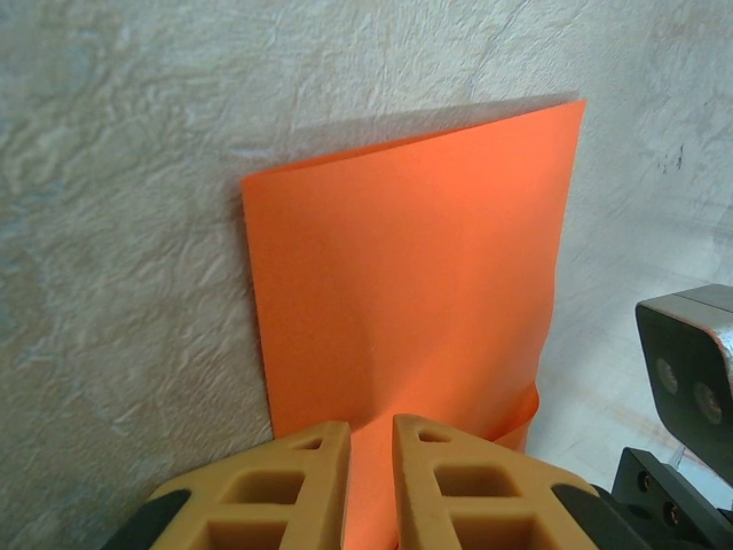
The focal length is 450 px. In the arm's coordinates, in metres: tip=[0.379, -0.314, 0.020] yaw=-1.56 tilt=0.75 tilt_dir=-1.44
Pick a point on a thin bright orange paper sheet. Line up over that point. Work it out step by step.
Thin bright orange paper sheet: at (403, 254)
Where the gripper would land: (359, 430)
Error right in the image ≈ 0.010 m
Error up in the image ≈ 0.038 m
Image right, in the arm's axes = (cos(yaw), sin(yaw)) = (cos(-1.56), sin(-1.56)) = (0.011, -1.000)
Image up, in the arm's axes = (-sin(yaw), cos(yaw)) = (1.000, 0.011)
Move = error right * image right + error up * image up = 0.010 * (0.011, -1.000) + 0.038 * (1.000, 0.011) = (0.038, -0.010) m
Goal = tip + move = (0.379, -0.314) + (0.038, -0.010) = (0.417, -0.324) m
Distance to move = sqrt(0.038^2 + (-0.010)^2) = 0.039 m
Lined up before the move (within 0.02 m)? 0.039 >= 0.02, so no
